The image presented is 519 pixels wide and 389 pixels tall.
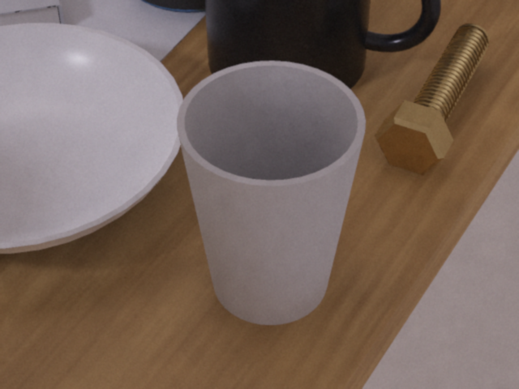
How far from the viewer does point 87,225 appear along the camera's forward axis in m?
0.475

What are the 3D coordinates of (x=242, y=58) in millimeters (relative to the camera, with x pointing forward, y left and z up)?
(566, 9, 70)

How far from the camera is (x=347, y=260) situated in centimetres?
50.6

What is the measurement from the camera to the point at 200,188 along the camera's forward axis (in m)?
0.425

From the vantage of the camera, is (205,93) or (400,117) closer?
(205,93)

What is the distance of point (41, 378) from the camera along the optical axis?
460 millimetres

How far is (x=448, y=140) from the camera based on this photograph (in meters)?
0.536

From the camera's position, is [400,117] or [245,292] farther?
[400,117]

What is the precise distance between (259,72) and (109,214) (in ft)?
0.299

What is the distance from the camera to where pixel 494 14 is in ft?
2.096

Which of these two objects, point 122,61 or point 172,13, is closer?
point 122,61

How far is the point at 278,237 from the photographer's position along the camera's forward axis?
0.429 metres

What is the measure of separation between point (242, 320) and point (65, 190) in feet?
0.375

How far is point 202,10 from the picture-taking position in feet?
2.079

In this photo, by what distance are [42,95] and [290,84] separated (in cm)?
17.3

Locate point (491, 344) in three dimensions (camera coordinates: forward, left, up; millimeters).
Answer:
(1579, -331, -214)

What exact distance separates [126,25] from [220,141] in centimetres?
19.0

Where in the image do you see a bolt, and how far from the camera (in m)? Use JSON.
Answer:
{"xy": [426, 117], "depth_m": 0.528}
